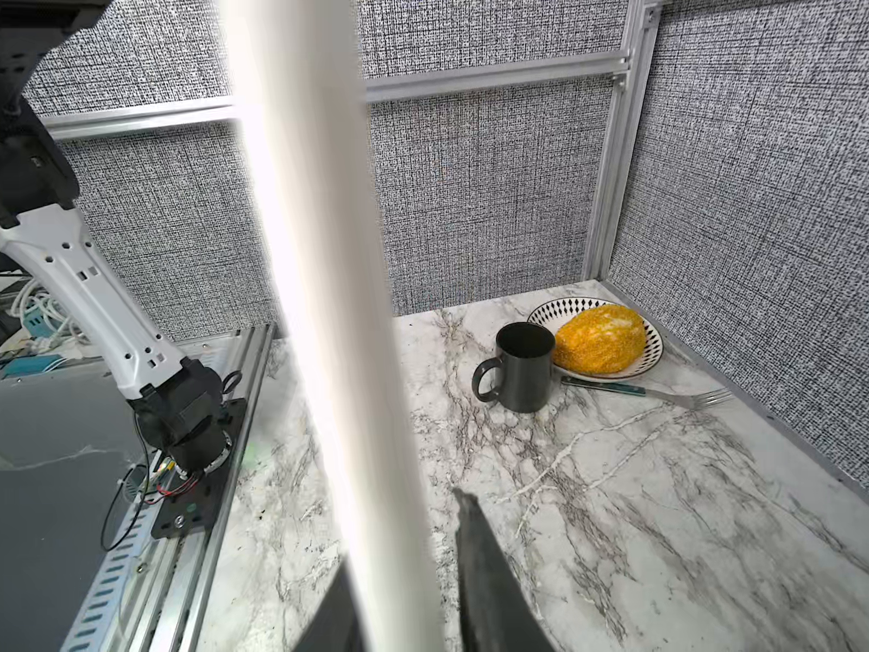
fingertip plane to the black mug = 346 millimeters
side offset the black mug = right by 126 millimeters
